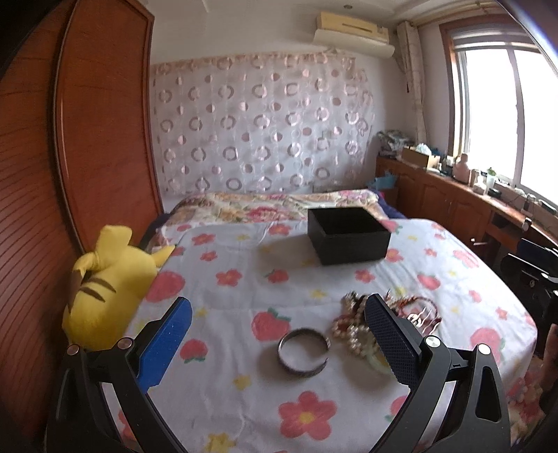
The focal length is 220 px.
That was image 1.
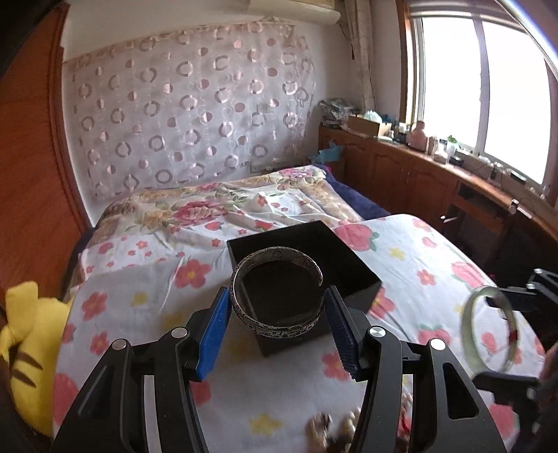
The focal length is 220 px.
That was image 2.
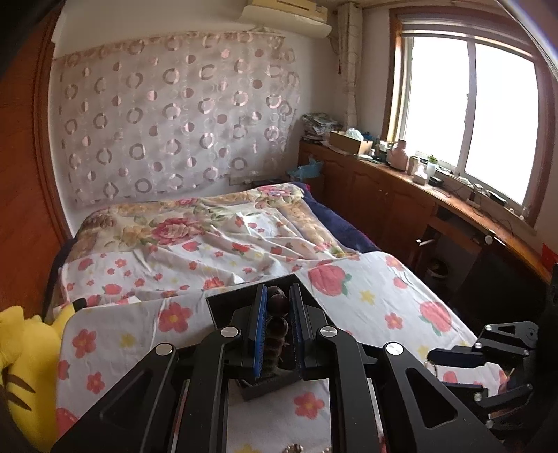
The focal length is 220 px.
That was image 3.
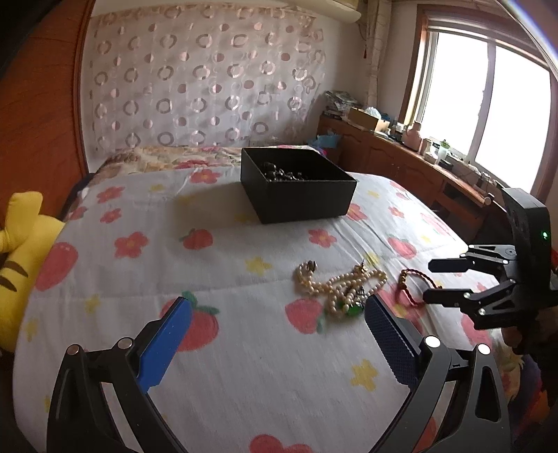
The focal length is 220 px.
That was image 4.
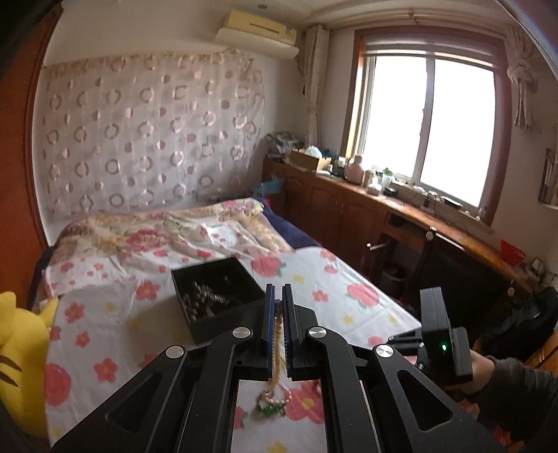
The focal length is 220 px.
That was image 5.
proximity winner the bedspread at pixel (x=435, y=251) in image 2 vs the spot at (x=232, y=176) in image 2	The bedspread at pixel (x=435, y=251) in image 2
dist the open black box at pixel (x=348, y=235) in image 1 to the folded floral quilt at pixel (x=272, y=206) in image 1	106 centimetres
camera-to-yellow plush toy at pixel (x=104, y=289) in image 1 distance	41 centimetres
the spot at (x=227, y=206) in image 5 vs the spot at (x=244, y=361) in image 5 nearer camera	The spot at (x=244, y=361) in image 5
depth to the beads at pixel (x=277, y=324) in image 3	12 centimetres
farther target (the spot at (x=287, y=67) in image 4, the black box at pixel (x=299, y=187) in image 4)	The spot at (x=287, y=67) in image 4
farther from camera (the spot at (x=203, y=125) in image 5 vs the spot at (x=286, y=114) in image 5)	The spot at (x=286, y=114) in image 5
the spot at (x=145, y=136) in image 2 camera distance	144 centimetres
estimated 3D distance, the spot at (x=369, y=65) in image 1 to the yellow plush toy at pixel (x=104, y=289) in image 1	273 centimetres
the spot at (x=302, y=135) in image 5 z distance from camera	219 centimetres
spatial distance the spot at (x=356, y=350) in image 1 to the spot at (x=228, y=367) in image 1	14 centimetres
